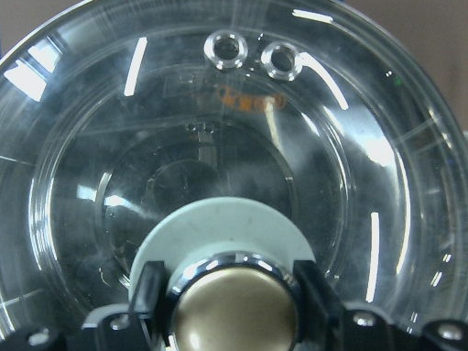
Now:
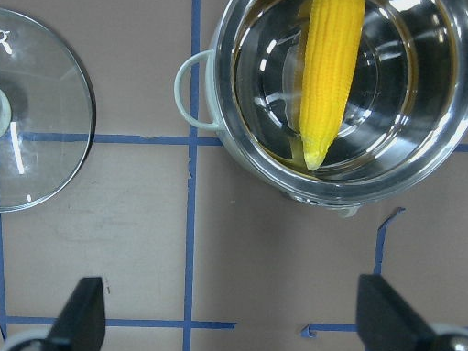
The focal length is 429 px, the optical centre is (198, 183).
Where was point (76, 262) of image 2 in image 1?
out of view
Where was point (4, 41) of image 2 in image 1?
out of view
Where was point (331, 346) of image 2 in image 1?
out of view
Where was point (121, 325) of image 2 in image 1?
out of view
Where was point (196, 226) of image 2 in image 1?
out of view
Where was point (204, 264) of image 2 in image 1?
out of view
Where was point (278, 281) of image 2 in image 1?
out of view
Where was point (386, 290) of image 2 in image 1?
on the gripper
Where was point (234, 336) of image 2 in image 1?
out of view
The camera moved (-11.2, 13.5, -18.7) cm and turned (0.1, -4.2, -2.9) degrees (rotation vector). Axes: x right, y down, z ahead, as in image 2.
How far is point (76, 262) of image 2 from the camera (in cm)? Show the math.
Same point in image 1: out of view, so can't triangulate
Depth by eye: about 53.9 cm
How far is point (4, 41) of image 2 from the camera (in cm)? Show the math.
Same point in image 1: out of view, so can't triangulate
Depth by eye: about 49.7 cm
